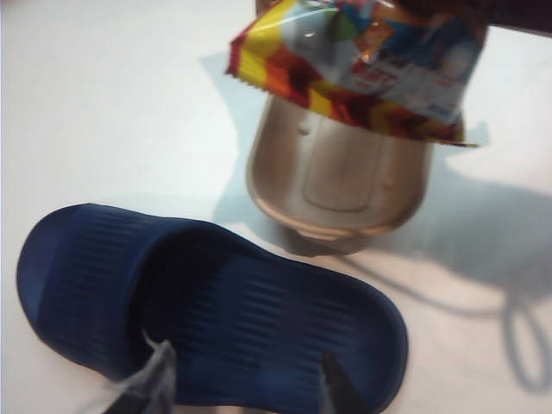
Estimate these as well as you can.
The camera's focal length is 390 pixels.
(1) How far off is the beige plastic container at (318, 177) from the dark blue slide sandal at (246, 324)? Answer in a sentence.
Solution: The dark blue slide sandal at (246, 324) and the beige plastic container at (318, 177) are 120 mm apart.
